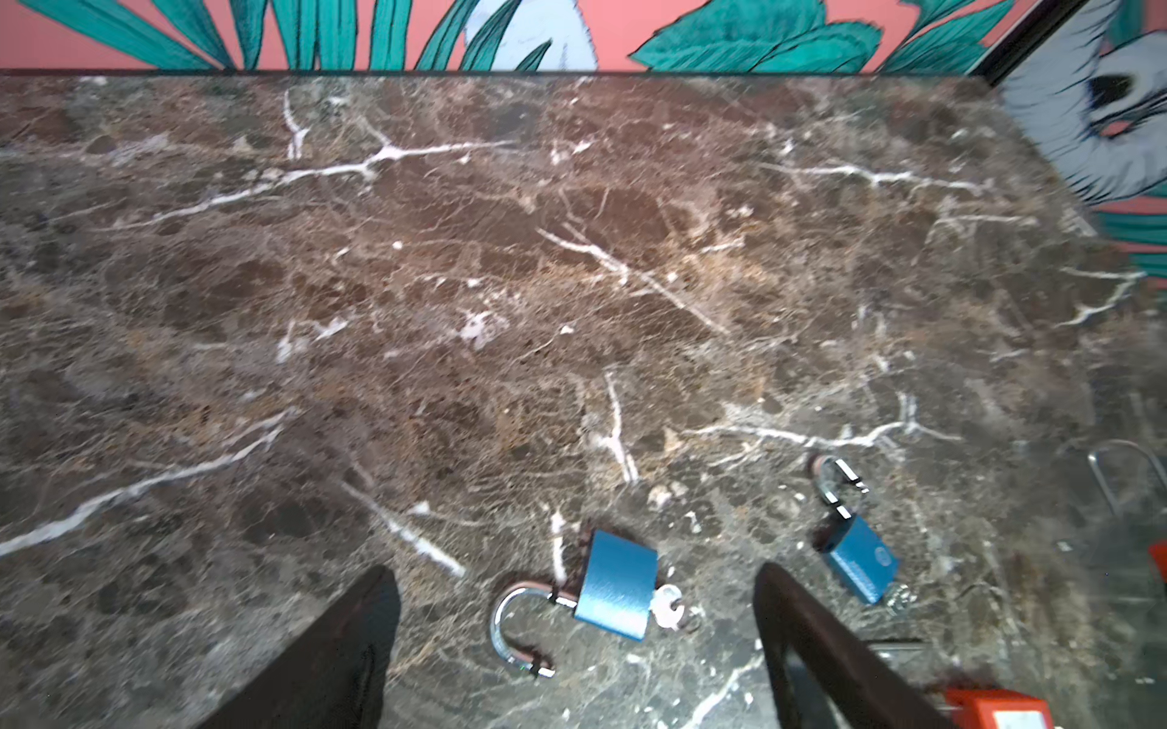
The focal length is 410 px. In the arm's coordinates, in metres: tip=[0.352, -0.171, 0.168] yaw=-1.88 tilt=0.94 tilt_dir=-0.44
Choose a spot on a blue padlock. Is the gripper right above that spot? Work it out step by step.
Blue padlock: pixel (857, 553)
Spot straight below the gripper: (519, 579)
Offset right in the image ≈ 0.208 m
Offset up in the image ≈ 0.011 m
Image right, in the arm's axes = (cos(yaw), sin(yaw)) = (cos(-1.88), sin(-1.88)) = (-0.304, -0.953)
Image up, in the arm's axes = (-sin(yaw), cos(yaw)) = (0.953, -0.304)
Move = offset right × image right + offset up × image up = 0.208 × (-0.304, -0.953) + 0.011 × (0.953, -0.304) = (-0.053, -0.202) m
Goal = tip + move = (0.352, -0.171) + (-0.053, -0.202) = (0.299, -0.373) m
Distance to move = √((-0.053)² + (-0.202)²) = 0.209 m
Lined up (within 0.02 m)? 0.209 ≥ 0.02, so no
